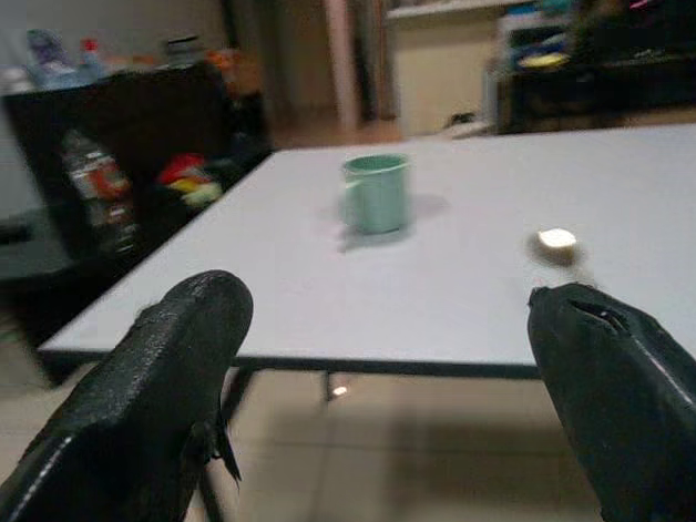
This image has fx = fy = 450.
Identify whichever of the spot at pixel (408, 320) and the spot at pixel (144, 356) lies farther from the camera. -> the spot at pixel (408, 320)
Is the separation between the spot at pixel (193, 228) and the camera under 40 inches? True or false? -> true
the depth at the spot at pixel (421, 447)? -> 38.5 inches
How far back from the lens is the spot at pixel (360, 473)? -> 37.0 inches
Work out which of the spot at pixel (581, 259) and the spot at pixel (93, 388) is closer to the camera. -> the spot at pixel (93, 388)
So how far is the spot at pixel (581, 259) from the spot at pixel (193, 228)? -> 18.8 inches
